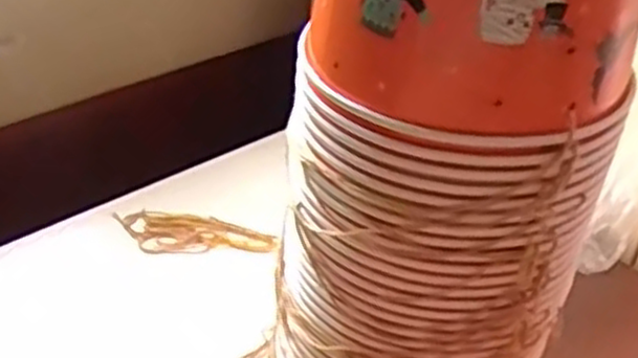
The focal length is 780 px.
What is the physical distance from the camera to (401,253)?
1.315 ft

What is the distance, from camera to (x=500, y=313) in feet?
1.38

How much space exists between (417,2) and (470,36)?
0.086 feet

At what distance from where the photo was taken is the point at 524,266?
0.41 metres

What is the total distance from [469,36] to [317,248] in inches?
5.83

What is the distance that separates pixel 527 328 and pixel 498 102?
0.14 metres

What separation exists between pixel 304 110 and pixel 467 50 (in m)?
0.11

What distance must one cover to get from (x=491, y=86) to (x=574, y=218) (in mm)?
97

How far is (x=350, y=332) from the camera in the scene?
17.56 inches

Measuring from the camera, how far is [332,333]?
45.4 cm

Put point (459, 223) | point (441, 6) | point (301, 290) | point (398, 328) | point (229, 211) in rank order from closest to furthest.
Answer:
1. point (441, 6)
2. point (459, 223)
3. point (398, 328)
4. point (301, 290)
5. point (229, 211)

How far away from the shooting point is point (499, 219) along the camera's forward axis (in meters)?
0.38

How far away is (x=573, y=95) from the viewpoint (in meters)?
0.36

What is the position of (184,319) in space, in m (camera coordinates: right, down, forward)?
(-0.123, 0.130, 0.706)

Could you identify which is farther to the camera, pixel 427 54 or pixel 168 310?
pixel 168 310

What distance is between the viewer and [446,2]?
343mm

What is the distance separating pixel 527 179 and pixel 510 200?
0.041 feet

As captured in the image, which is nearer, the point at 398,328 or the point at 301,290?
the point at 398,328

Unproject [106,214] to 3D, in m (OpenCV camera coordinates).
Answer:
(-0.200, 0.033, 0.717)

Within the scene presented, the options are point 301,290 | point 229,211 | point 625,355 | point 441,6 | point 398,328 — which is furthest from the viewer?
point 229,211

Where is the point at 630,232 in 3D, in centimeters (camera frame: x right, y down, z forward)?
(26.4, 4.9, 72.9)

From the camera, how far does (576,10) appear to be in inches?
13.53

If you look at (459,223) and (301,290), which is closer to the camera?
(459,223)
